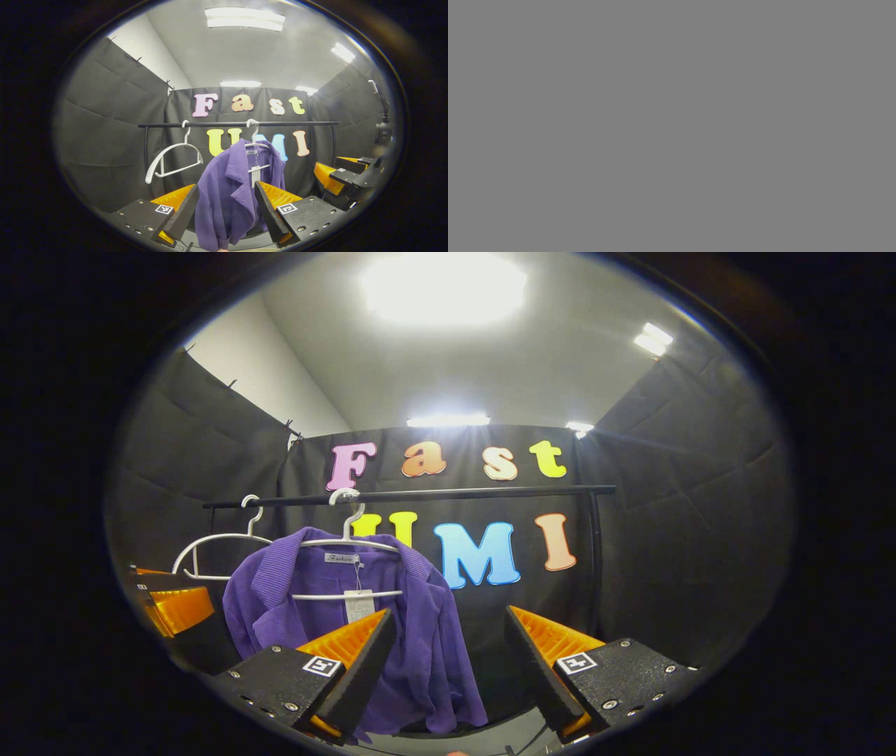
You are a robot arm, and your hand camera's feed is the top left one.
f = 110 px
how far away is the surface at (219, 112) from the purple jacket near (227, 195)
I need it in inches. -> 40.0 inches
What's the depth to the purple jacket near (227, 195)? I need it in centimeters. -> 26.5 centimeters
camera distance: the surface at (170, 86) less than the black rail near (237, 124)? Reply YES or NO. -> NO
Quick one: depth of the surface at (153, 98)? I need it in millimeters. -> 1068 millimeters
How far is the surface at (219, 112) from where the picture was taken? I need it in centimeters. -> 119.9 centimeters
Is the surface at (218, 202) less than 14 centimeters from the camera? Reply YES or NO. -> NO
